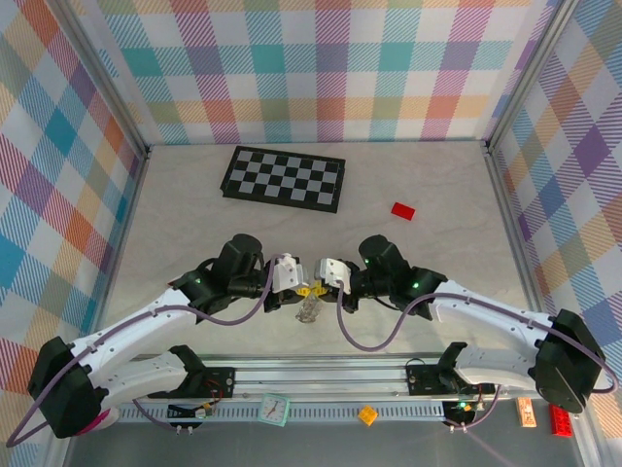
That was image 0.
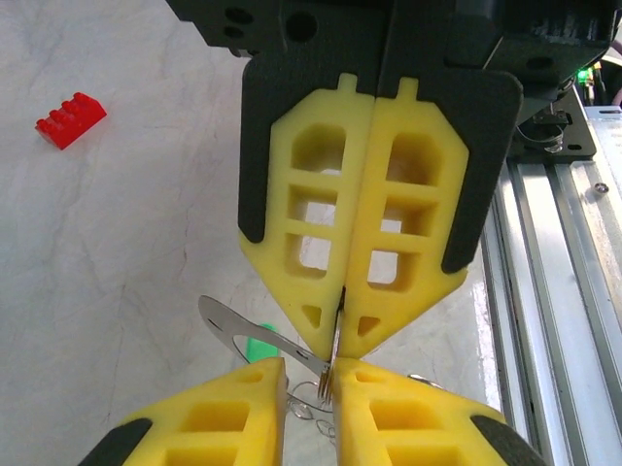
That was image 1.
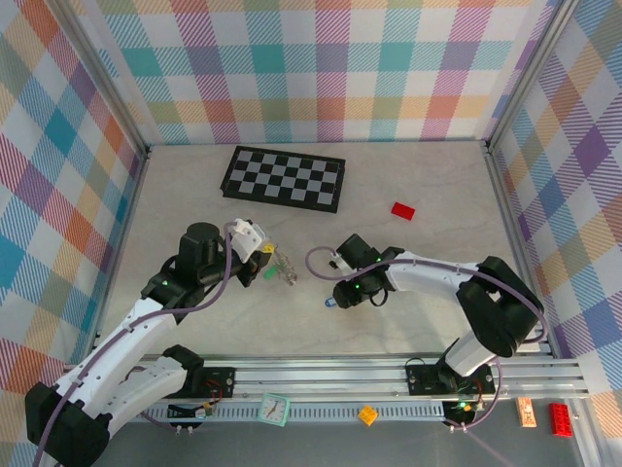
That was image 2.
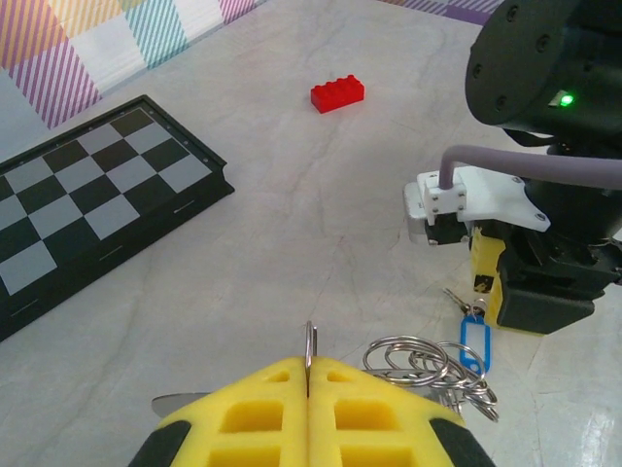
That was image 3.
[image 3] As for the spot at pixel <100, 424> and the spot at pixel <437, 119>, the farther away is the spot at pixel <437, 119>.
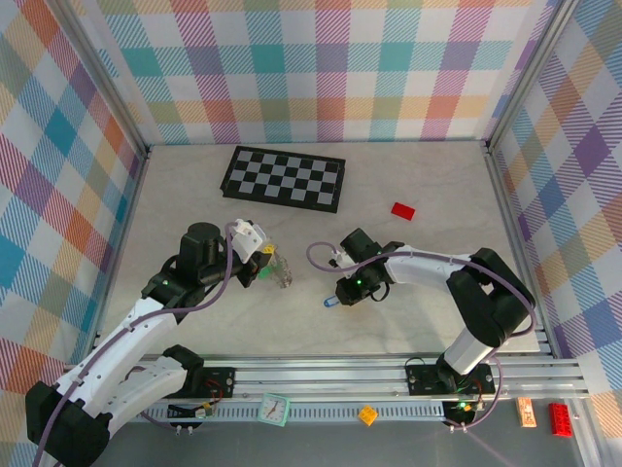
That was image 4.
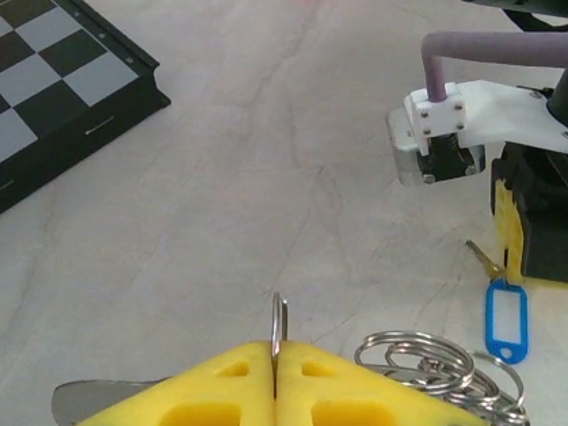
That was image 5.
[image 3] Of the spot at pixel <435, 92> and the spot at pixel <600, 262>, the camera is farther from the spot at pixel <435, 92>.
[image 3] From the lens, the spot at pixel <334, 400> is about 2.7 inches away.
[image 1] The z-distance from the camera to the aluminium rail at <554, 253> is 11.1 inches.
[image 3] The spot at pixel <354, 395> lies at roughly 2.8 inches from the camera.
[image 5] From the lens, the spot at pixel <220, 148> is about 15.1 inches away.
